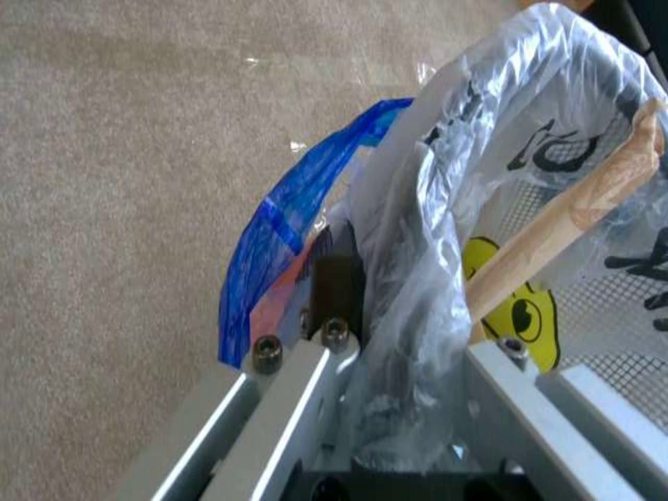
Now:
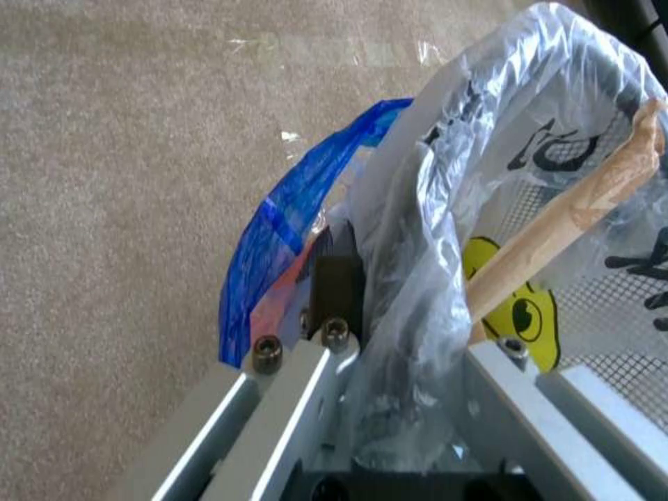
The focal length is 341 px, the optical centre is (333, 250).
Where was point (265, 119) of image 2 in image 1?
[276, 130]
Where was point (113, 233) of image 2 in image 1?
[142, 225]
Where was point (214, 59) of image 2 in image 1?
[231, 75]
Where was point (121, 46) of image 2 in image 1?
[150, 63]
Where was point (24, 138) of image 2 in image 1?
[69, 140]
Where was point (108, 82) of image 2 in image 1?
[139, 93]
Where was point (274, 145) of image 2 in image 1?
[283, 153]
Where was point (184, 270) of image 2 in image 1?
[203, 260]
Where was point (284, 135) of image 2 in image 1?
[292, 145]
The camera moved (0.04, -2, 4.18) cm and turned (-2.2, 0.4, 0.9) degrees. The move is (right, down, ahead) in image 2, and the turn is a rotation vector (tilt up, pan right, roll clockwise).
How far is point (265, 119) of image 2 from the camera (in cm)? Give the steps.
Same point in image 1: (276, 130)
Lens distortion: small, but non-square pixels can throw off triangulation
Estimated depth ~ 46.8 cm
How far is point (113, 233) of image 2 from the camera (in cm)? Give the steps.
Same point in image 1: (142, 225)
Lens distortion: small
Without the rotation = (142, 225) rotated by (2.2, -0.4, -0.9) degrees = (138, 215)
Shift in x = 138 - 113 = 25 px
Pixels from centre = 138 - 333 = -195 px
Depth = (focal length * move right - pixels from centre * move ahead) / shift = (341 * 0.04 - (-195) * 4.18) / 25 = (13.64 - (-815.1)) / 25 = 828.74 / 25 = 33.1 cm
